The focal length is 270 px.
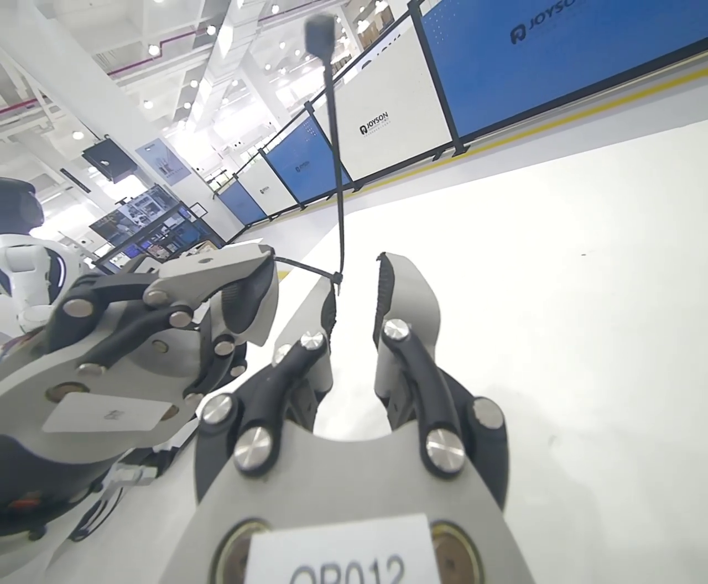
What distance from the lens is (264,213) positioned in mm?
4435

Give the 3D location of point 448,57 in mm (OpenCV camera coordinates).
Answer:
(643, -1596, 1807)

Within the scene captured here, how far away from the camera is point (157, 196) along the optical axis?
3.793m

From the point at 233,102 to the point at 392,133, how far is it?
4.730 metres

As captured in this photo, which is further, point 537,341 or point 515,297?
point 515,297

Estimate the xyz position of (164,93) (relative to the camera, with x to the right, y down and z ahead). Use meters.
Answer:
(-3.785, -3.587, 4.768)

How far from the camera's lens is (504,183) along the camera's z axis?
40.3cm

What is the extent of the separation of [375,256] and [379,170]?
2.629m

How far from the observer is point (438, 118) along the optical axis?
2140 millimetres

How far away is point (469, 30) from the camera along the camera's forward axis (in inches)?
64.59

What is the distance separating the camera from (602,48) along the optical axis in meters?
1.385

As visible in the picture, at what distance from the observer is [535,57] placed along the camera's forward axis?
156.8 centimetres

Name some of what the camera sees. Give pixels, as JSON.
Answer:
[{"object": "tie", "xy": [336, 166]}]

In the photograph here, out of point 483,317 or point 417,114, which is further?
point 417,114

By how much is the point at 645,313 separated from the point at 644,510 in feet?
0.428

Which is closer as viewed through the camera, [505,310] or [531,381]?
[531,381]

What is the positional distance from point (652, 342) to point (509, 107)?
2.290 metres

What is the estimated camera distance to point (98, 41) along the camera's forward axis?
11.661 feet
